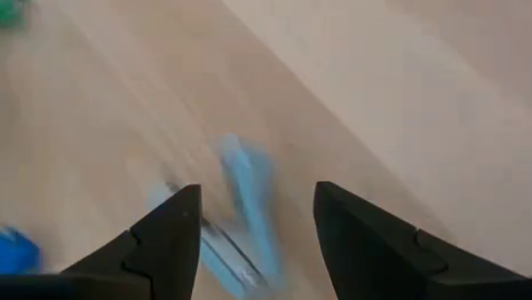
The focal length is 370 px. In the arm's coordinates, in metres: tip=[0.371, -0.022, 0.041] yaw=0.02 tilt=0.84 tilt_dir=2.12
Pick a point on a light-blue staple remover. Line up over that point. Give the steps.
Light-blue staple remover: pixel (260, 213)
Where the gripper would land: (304, 214)
Error right in the picture ≈ -0.017 m
Error up in the picture ≈ 0.000 m
Picture right, in the arm's axes = (cos(yaw), sin(yaw)) = (cos(0.02), sin(0.02)) = (1.000, 0.020)
Picture up, in the arm's axes = (-sin(yaw), cos(yaw)) = (-0.020, 1.000)
Move = error right × picture right + error up × picture up = -0.017 × (1.000, 0.020) + 0.000 × (-0.020, 1.000) = (-0.017, 0.000) m
New position = tip + move = (0.371, -0.022) + (-0.017, 0.000) = (0.354, -0.022) m
Length of the move = √((-0.017)² + 0.000²) = 0.017 m
Lined up before moving (within 0.02 m)? 0.017 < 0.02, so yes
